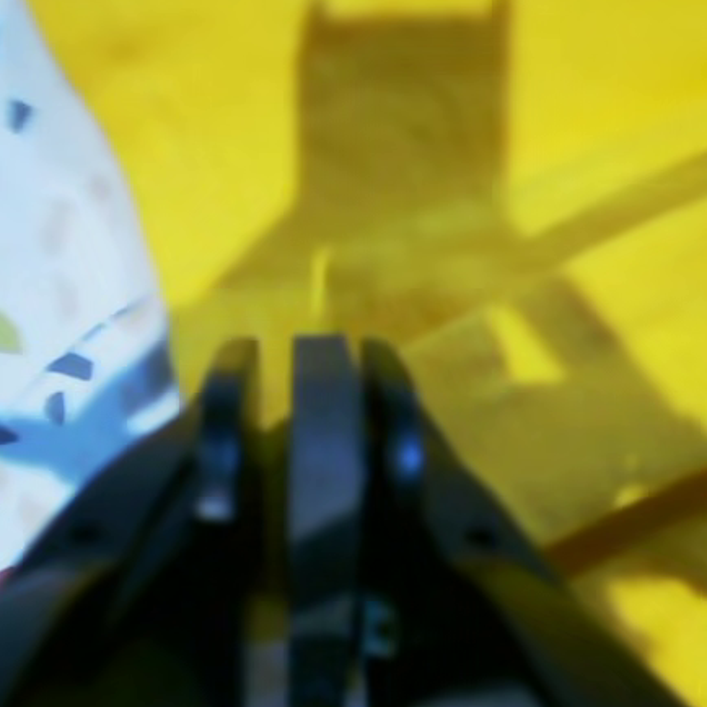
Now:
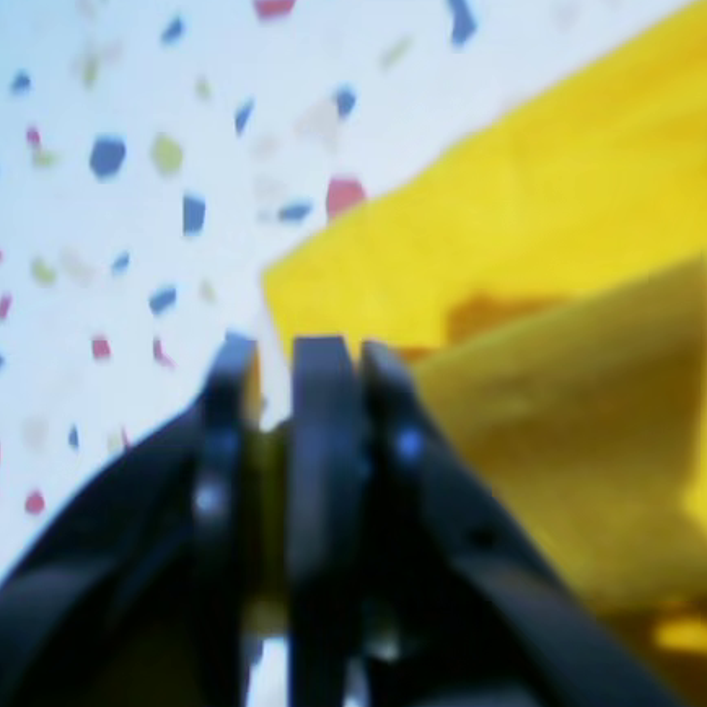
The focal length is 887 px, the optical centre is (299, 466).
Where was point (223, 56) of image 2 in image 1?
out of view
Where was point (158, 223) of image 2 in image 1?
out of view
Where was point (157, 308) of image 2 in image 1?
out of view
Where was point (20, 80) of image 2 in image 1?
out of view
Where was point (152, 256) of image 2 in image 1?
out of view
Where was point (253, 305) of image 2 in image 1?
out of view
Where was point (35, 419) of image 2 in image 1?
out of view
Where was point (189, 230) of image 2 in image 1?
out of view
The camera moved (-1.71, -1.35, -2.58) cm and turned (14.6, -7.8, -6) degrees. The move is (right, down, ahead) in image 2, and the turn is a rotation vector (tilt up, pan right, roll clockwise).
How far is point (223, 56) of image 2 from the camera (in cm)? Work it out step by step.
In image 1: out of view, so can't triangulate
Depth ≈ 24.6 cm
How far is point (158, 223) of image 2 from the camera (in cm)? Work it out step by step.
In image 1: out of view, so can't triangulate
Depth ≈ 25.8 cm
